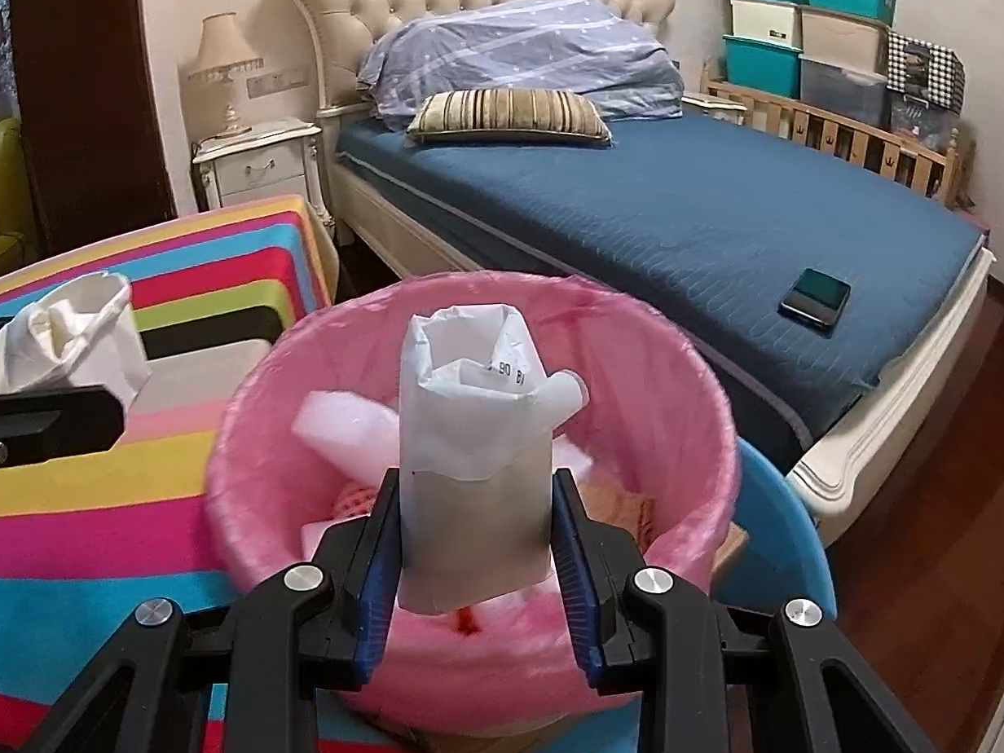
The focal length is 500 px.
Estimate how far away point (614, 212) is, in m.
0.817
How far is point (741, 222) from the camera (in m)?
0.790
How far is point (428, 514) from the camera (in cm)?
9.5
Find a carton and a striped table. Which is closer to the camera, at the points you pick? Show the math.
Carton: pixel (474, 444), depth ≈ 8.5 cm
Striped table: pixel (67, 477), depth ≈ 20.4 cm
Depths: 8.5 < 20.4
Answer: carton
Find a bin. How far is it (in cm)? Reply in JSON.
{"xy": [637, 346], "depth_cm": 26.2}
